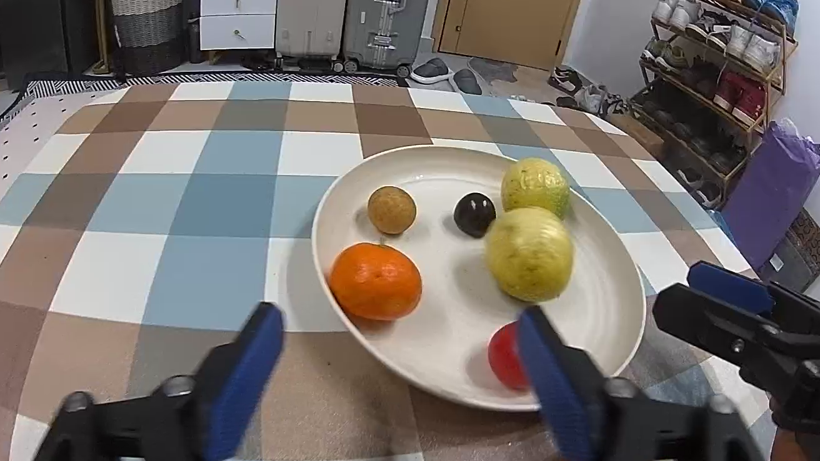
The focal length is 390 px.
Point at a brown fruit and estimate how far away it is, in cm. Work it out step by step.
Pixel: (392, 209)
Endpoints: (376, 189), (406, 230)
Span in pixels = sqrt((406 - 376)^2 + (230 - 189)^2) = 51 px
Real span ≈ 3.1 cm
Depth = focal length * real span / span in pixels = 390 * 3.1 / 51 = 23.7 cm
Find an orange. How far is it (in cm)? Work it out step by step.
Pixel: (376, 281)
Endpoints: (327, 276), (422, 290)
Span in pixels = sqrt((422 - 327)^2 + (290 - 276)^2) = 96 px
Real span ≈ 4.6 cm
Depth = focal length * real span / span in pixels = 390 * 4.6 / 96 = 18.7 cm
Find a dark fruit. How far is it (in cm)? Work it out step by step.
Pixel: (474, 215)
Endpoints: (462, 232), (485, 195)
Span in pixels = sqrt((485 - 462)^2 + (232 - 195)^2) = 44 px
Real span ≈ 2.9 cm
Depth = focal length * real span / span in pixels = 390 * 2.9 / 44 = 25.7 cm
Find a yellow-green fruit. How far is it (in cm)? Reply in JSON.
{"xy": [529, 256], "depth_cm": 20.0}
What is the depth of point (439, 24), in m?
2.304
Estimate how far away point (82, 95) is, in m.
1.298
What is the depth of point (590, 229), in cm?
26.2
